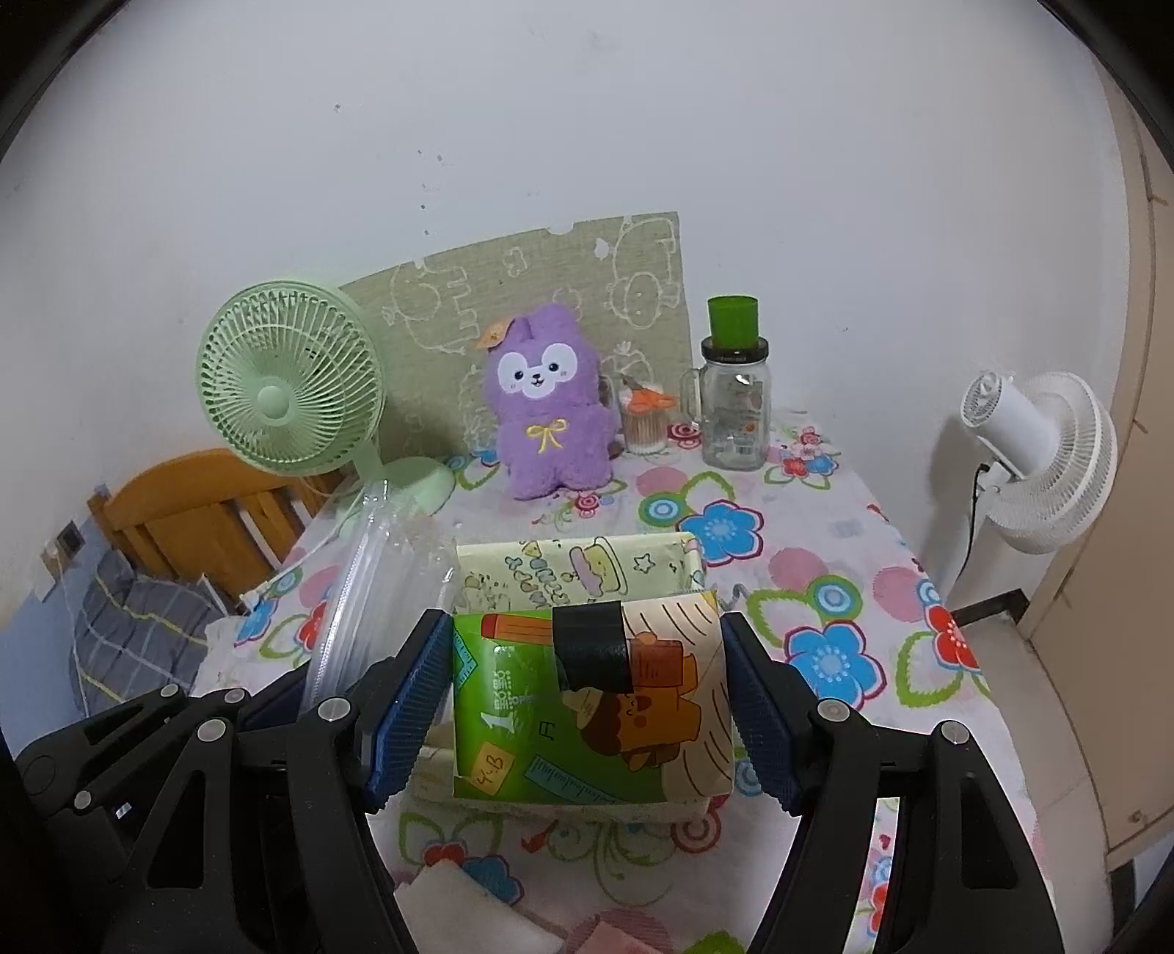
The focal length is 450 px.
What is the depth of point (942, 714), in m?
0.21
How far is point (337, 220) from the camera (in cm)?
43.9
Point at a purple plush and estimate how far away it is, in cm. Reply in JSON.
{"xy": [556, 432], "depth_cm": 47.5}
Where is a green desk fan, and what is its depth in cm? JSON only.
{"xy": [287, 365], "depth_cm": 33.1}
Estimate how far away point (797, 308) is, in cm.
50.3
